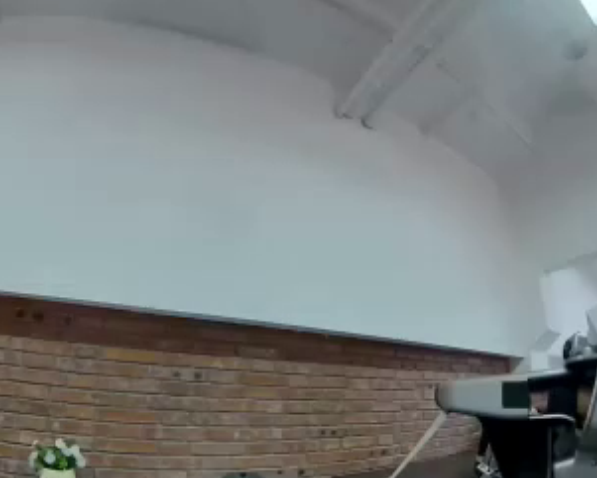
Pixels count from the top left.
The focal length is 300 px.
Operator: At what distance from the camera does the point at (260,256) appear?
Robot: 120.7 centimeters.
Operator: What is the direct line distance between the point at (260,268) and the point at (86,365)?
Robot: 77.1 centimeters.
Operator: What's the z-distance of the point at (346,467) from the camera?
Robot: 113.7 centimeters.
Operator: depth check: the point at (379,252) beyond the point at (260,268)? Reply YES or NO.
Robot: YES.
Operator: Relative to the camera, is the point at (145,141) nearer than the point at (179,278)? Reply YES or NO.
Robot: NO.
